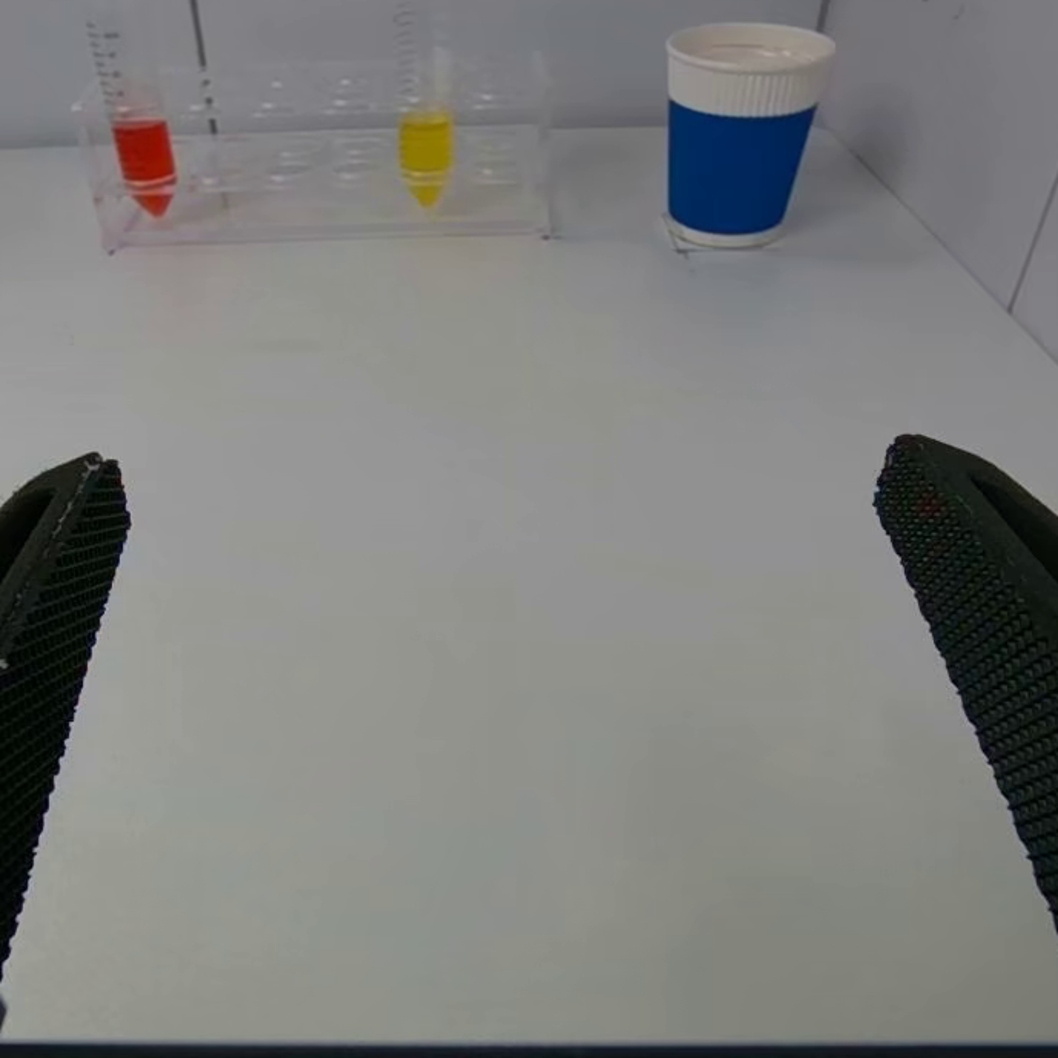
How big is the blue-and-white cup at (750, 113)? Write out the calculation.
True size ≈ 10.8 cm
Endpoints: (750, 23), (750, 246)
Size in the image = 246 - 23 = 223 px
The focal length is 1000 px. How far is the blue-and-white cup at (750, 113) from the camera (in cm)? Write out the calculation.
Distance from the camera = focal length · true size / size in the image = 1000 · 10.8 / 223 = 48.4 cm
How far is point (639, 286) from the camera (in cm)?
47.6
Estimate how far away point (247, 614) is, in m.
0.31
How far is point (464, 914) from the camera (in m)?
0.23
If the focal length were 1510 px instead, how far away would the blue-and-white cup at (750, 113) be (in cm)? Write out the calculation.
Distance from the camera = focal length · true size / size in the image = 1510 · 10.8 / 223 = 73.1 cm
